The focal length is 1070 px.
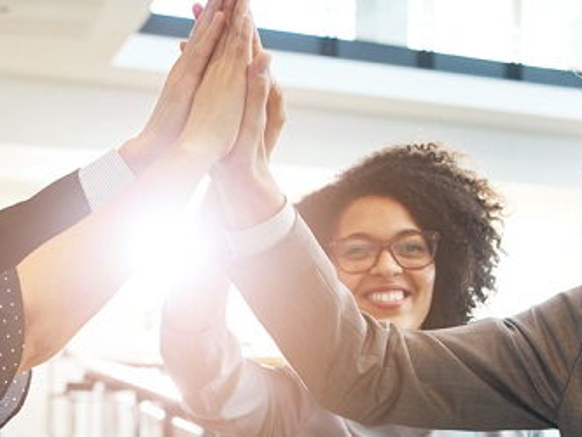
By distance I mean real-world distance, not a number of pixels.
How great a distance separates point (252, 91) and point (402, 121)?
24.5 feet

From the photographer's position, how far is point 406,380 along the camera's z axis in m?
1.62

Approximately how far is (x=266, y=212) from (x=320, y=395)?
287mm

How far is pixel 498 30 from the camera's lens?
29.8 feet

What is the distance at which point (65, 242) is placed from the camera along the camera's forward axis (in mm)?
1237

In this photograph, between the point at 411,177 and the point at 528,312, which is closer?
the point at 528,312

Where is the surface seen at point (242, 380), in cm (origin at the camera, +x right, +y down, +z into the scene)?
(-8, 28, 185)

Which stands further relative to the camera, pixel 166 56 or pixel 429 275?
pixel 166 56

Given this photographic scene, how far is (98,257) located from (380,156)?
1.32 metres

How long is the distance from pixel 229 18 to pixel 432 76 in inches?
275

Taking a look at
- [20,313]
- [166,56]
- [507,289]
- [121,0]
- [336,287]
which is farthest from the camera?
[507,289]

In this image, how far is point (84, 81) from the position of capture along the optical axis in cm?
754

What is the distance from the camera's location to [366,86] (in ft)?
26.7

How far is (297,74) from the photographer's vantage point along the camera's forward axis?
7875 millimetres

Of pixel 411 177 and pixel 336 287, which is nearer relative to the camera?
pixel 336 287

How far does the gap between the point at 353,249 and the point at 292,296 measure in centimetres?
76

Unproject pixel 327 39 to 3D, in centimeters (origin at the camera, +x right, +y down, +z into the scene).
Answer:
(27, -136, 826)

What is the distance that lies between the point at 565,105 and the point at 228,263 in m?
7.82

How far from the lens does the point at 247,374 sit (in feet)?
6.15

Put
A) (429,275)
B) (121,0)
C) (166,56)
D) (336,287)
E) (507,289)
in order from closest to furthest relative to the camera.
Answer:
(336,287), (429,275), (121,0), (166,56), (507,289)

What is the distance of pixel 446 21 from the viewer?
8.82 metres

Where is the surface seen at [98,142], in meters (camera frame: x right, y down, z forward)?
(-1.40, -0.56, 7.72)

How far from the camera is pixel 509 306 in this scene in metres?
12.1
